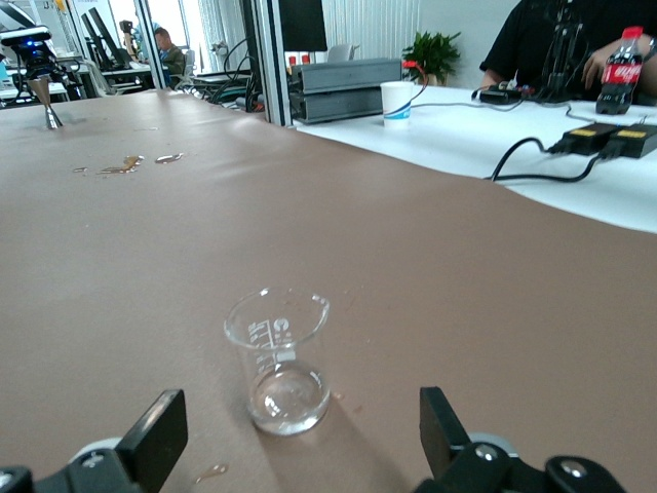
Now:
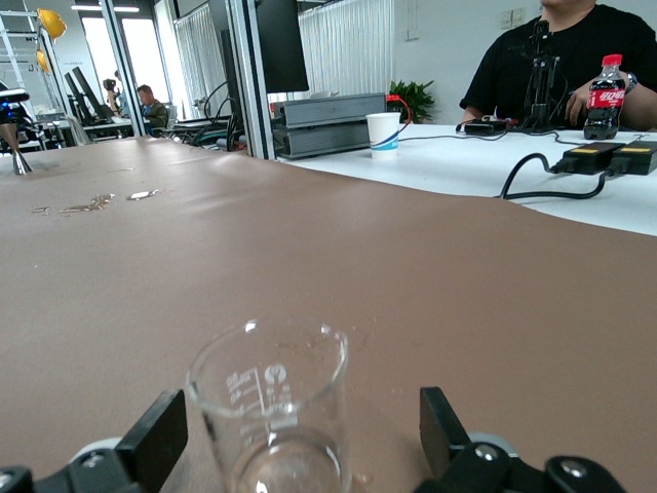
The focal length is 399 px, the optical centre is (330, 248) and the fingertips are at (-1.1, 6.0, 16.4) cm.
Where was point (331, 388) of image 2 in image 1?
[315, 335]
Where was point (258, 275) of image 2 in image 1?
[272, 245]
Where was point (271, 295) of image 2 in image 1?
[282, 263]
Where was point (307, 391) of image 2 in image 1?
[302, 336]
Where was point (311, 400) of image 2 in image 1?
[301, 340]
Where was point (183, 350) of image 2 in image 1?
[214, 305]
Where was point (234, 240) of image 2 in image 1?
[252, 210]
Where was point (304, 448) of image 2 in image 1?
[299, 375]
